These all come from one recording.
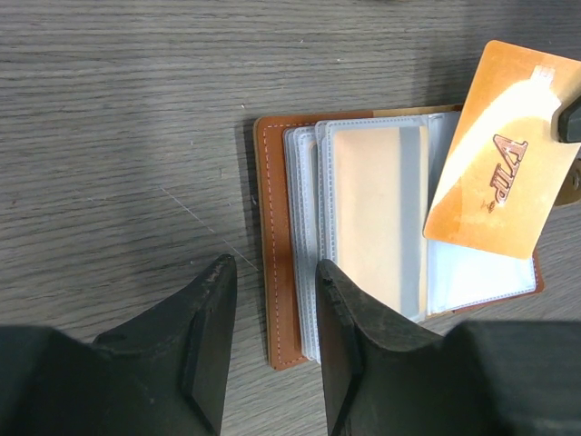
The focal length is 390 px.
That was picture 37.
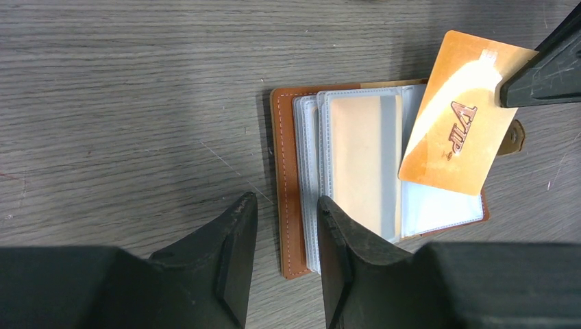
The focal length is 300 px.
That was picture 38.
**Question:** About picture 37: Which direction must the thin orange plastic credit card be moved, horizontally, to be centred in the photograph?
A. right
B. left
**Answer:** B

